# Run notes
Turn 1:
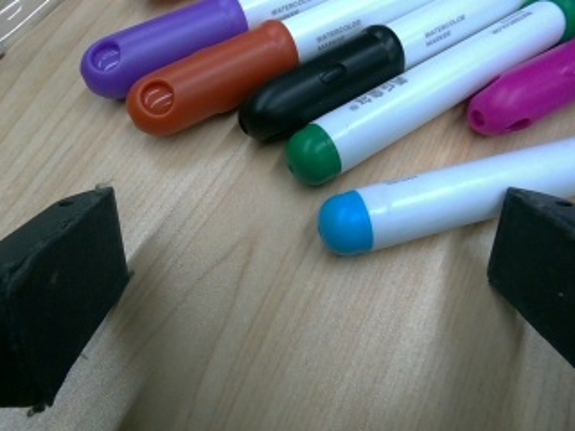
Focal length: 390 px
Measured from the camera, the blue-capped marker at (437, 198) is 0.09 metres away.
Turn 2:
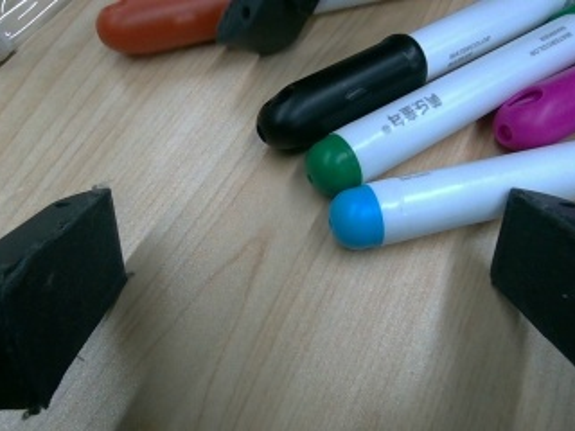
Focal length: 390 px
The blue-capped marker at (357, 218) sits 0.09 metres from the camera.
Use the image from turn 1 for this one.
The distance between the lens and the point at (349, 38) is 0.11 metres.
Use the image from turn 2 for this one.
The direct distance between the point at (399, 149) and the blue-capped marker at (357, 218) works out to 0.02 metres.
